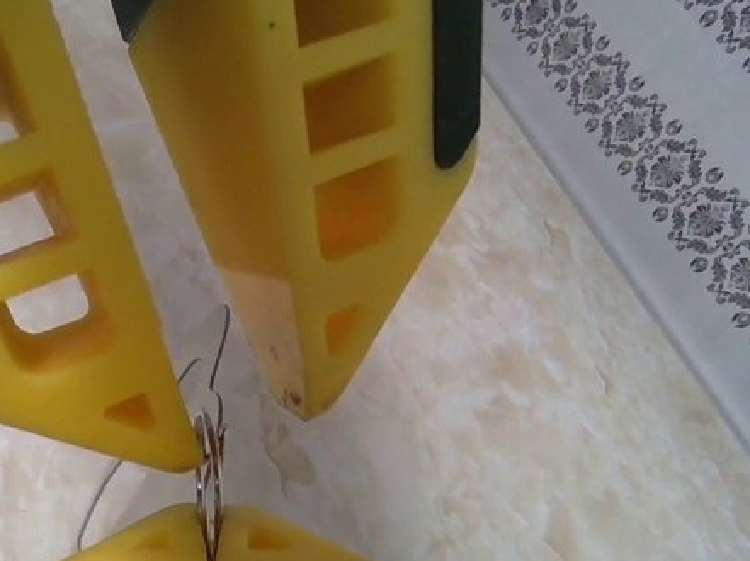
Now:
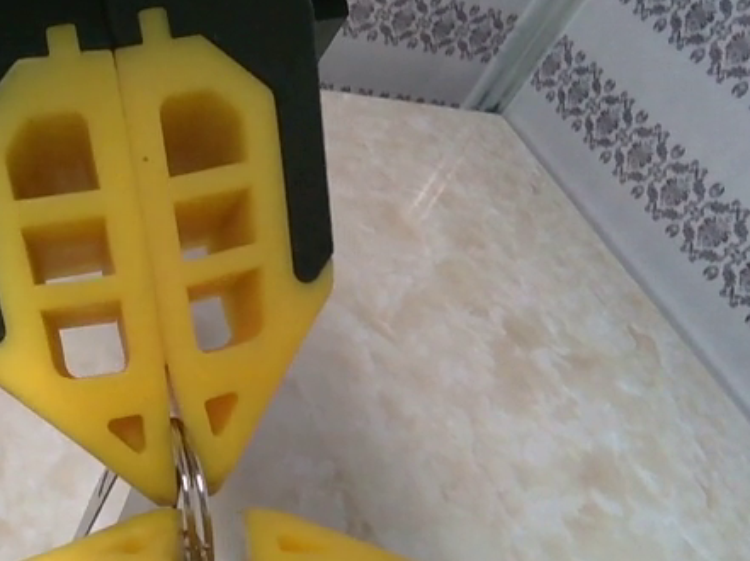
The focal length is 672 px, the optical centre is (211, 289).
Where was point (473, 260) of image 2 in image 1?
hidden
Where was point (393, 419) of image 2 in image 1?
hidden
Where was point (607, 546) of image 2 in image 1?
[514, 435]
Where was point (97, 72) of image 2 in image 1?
moved
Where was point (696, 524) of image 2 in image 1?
[594, 410]
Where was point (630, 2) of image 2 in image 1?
out of view
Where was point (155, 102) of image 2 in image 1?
moved
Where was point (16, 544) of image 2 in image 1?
out of view
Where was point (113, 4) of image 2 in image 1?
moved
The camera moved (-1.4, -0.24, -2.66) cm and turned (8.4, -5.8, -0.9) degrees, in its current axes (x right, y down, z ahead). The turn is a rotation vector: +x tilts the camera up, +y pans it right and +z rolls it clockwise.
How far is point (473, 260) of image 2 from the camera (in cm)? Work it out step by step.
In image 1: hidden, so can't triangulate
Depth by eye ~ 62.7 cm
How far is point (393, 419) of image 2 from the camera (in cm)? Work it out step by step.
In image 1: hidden, so can't triangulate
Depth by eye ~ 47.0 cm
